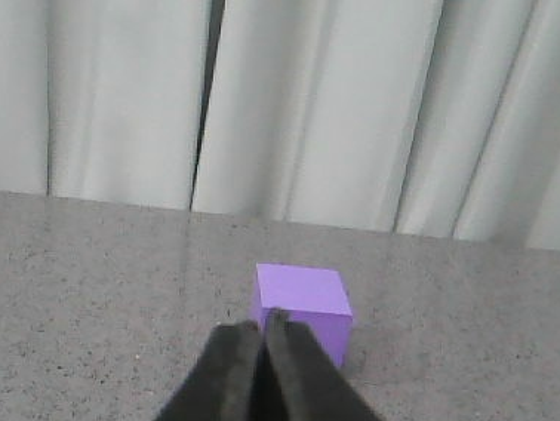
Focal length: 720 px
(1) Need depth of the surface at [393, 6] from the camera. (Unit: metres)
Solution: 0.654 metres
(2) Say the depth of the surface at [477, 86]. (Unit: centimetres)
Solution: 69.4 centimetres
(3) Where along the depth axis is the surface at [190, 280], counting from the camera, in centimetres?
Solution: 60.8 centimetres
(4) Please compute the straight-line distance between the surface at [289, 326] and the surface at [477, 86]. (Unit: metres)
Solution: 0.622 metres
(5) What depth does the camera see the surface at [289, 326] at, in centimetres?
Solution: 11.6 centimetres
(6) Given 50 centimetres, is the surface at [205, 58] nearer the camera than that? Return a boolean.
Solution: False
